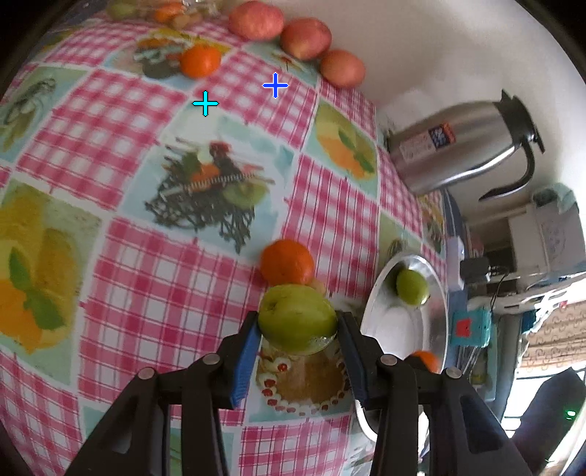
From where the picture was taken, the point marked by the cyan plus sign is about 15.2 cm away.
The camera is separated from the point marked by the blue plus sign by 19.8 cm.
